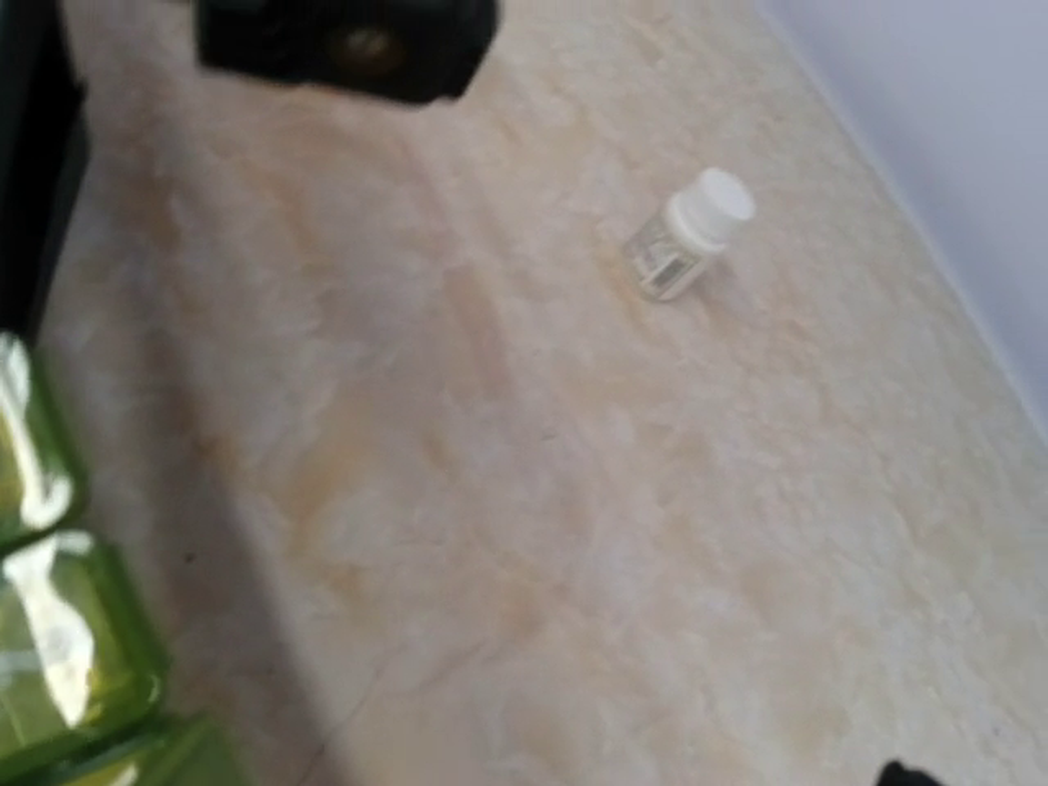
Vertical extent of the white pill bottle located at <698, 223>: 6.0 cm.
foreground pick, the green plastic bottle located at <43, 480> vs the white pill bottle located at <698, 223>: The green plastic bottle.
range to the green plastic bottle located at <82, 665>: 10.0 cm.
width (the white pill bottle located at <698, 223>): 3.3 cm.
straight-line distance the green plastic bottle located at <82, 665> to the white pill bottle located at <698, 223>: 29.8 cm.
